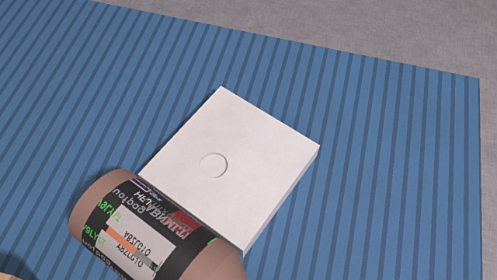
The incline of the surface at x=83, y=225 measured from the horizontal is 45 degrees.
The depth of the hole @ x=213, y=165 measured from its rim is 0.2 inches.
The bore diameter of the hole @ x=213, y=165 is 1.1 inches.
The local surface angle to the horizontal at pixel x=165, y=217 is 30 degrees.
